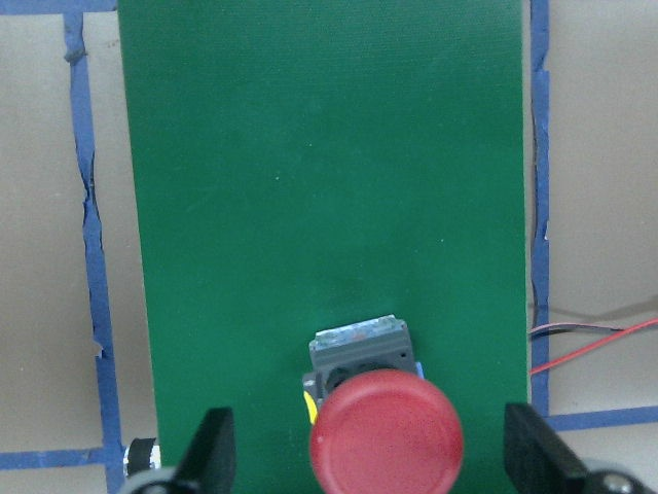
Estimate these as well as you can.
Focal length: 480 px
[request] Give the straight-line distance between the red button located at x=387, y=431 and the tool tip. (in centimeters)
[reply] 1.3
